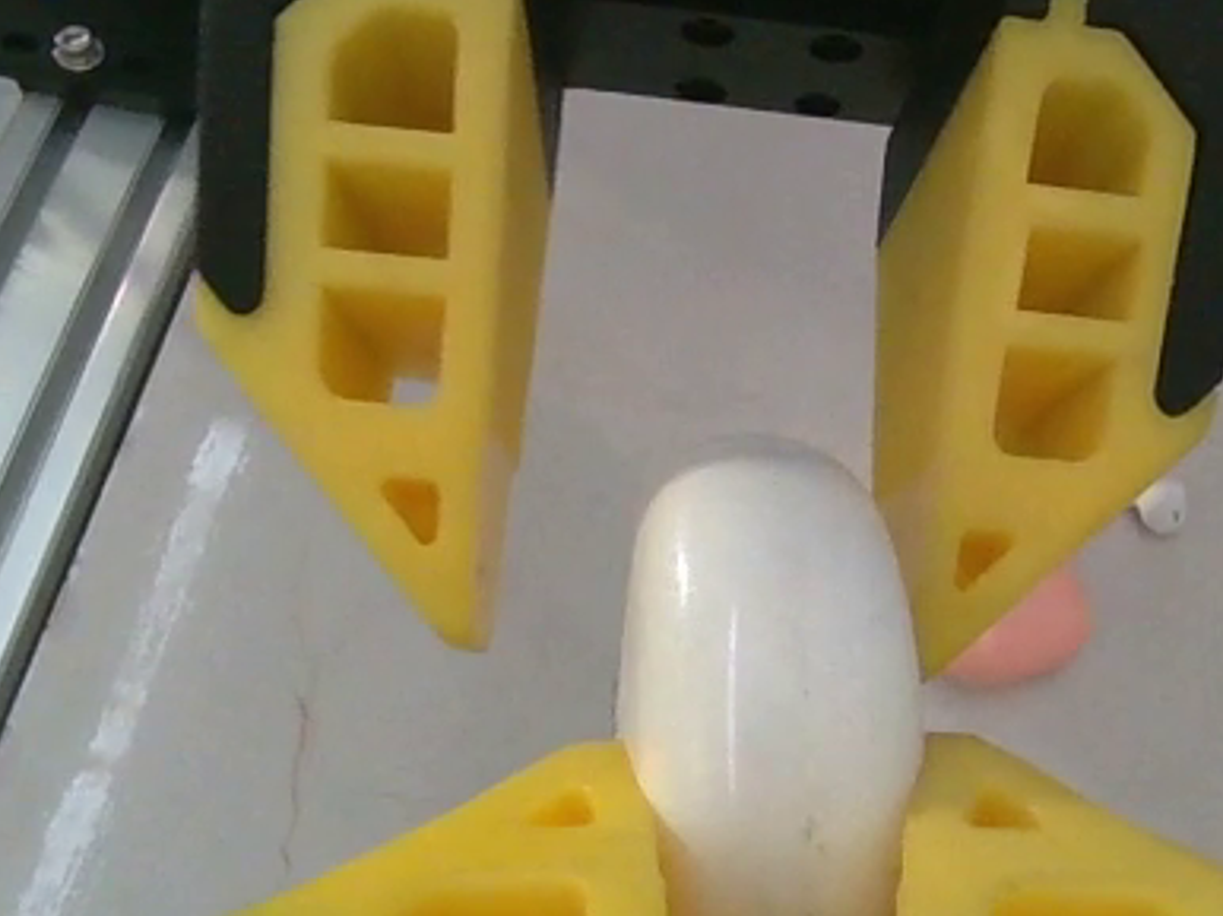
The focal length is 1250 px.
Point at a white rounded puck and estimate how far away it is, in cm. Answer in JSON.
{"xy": [768, 721], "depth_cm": 7.9}
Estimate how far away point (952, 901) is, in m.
0.07
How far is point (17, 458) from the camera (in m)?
0.32
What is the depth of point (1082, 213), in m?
0.11
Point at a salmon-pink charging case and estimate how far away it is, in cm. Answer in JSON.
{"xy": [1034, 632], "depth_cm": 32.2}
